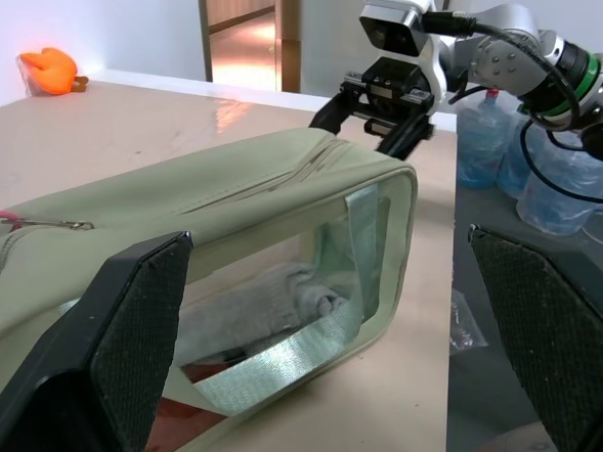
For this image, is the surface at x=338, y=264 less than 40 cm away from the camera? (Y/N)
Y.

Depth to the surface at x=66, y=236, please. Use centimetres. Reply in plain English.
The surface at x=66, y=236 appears at a camera distance of 18 cm.

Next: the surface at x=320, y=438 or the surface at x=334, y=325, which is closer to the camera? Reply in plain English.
Out of the surface at x=320, y=438 and the surface at x=334, y=325, closest to the camera is the surface at x=320, y=438.

